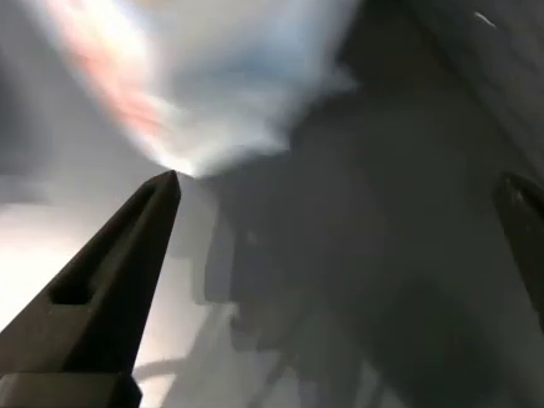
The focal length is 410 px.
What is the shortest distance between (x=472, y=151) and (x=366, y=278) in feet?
0.326

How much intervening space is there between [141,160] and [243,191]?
0.051 metres

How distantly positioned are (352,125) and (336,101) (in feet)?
0.052

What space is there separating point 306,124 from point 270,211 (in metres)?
0.052

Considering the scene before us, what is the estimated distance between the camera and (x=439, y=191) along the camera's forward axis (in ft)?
0.758

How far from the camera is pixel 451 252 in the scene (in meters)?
0.228

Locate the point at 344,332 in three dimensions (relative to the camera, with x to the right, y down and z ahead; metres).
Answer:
(0.038, 0.066, 0.211)

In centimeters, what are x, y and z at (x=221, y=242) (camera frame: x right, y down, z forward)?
(-2.4, 1.9, 20.6)

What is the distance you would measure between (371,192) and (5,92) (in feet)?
0.598

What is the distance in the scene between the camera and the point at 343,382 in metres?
0.207

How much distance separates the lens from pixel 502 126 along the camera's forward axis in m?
0.230

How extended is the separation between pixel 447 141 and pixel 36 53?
217 millimetres

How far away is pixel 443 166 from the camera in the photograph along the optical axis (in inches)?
9.16

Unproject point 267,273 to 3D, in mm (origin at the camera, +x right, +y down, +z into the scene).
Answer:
(-2, 35, 207)

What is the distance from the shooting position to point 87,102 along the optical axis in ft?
0.663

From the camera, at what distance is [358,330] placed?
8.37 inches

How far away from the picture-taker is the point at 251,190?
21.1cm

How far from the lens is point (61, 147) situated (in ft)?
0.648
